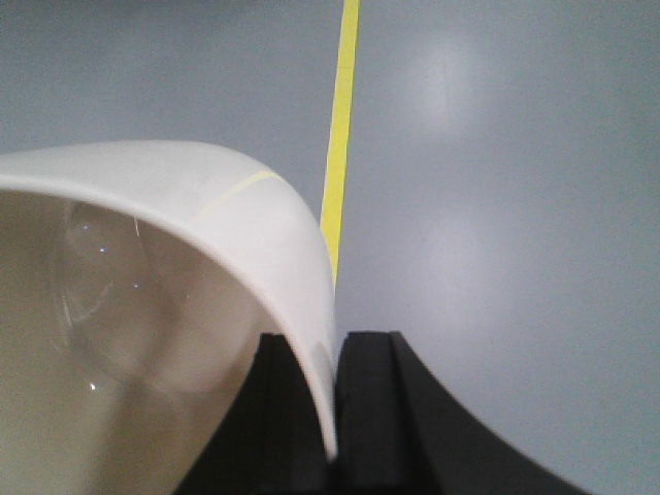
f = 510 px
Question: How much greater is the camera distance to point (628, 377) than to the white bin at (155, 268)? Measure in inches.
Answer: Point (628, 377) is 35.6 in farther back.

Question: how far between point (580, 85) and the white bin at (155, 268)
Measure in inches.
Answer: Somewhere around 71.0 in.

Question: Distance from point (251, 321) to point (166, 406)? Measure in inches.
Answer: Straight line: 1.9 in.

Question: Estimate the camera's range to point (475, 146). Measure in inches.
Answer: Depth: 59.4 in.

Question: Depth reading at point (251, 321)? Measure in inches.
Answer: 7.4 in, roughly.

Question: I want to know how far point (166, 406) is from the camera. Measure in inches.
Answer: Roughly 7.6 in from the viewpoint.

